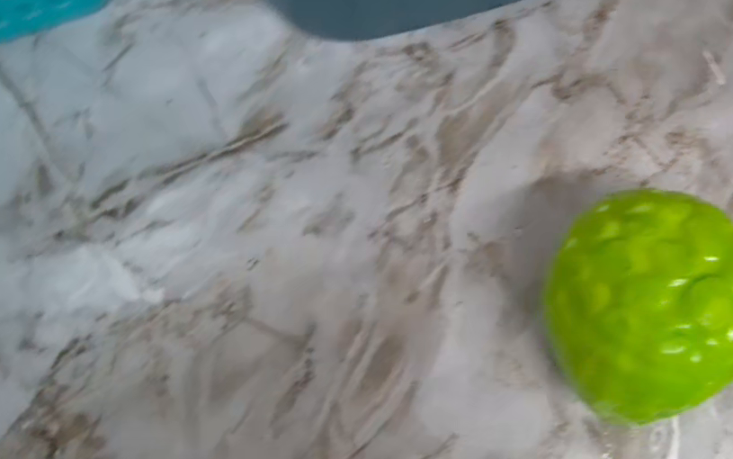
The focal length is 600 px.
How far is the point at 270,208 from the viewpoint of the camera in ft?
0.80

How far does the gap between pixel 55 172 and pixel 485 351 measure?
6.72 inches

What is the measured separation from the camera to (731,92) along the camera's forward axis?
24.8cm

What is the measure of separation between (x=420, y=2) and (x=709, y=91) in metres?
0.12

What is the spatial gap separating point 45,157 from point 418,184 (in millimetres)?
138

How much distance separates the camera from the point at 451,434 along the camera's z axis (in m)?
0.21

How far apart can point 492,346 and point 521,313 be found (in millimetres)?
16

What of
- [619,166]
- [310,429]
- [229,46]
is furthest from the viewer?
[229,46]

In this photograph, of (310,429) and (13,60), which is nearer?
(310,429)

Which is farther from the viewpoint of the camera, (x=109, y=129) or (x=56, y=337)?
(x=109, y=129)

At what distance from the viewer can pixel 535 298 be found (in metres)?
0.23

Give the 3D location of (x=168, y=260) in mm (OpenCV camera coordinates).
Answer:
(-71, 13, 238)

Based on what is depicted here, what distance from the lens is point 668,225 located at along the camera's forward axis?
17.3 cm

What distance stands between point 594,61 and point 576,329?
0.12 metres

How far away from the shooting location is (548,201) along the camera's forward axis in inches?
9.37

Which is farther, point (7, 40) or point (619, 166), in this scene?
point (7, 40)

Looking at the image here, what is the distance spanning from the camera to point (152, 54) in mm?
263

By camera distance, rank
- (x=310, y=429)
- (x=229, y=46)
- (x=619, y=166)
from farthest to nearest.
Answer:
(x=229, y=46) → (x=619, y=166) → (x=310, y=429)

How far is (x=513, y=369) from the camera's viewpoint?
219 millimetres

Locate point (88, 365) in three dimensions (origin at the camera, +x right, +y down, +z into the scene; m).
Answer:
(-0.097, 0.048, 0.228)

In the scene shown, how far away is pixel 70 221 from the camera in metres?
0.24

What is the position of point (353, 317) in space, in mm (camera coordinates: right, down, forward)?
(-3, 32, 228)

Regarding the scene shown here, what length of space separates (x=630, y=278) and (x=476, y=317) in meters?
0.07
